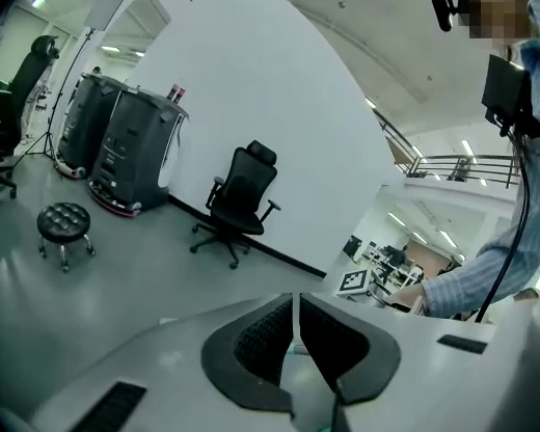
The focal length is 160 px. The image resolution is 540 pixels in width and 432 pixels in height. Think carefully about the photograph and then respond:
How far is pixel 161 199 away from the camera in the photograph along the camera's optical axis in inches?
65.30

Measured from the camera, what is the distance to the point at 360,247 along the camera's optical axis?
4.899 m

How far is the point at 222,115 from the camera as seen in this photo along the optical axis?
1610 millimetres

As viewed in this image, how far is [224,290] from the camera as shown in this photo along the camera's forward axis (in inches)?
44.95

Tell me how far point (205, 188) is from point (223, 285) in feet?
3.838

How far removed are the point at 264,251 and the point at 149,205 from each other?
145.4 cm

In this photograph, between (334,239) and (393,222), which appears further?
(393,222)

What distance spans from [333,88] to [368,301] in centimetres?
221.6

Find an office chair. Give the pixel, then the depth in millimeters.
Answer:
(240, 199), 1697 millimeters

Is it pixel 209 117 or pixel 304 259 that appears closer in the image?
pixel 209 117

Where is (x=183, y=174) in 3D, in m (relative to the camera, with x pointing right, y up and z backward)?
(-1.059, 0.494, -1.795)

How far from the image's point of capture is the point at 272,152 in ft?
5.561

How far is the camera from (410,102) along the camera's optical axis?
11.002 ft

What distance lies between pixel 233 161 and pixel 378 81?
238.11 inches

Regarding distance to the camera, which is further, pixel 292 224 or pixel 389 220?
pixel 389 220

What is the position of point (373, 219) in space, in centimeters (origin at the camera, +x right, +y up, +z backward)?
(351.2, -12.0, -466.8)

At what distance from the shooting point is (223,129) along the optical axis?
5.428 ft

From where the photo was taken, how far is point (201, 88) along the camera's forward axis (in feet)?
4.916
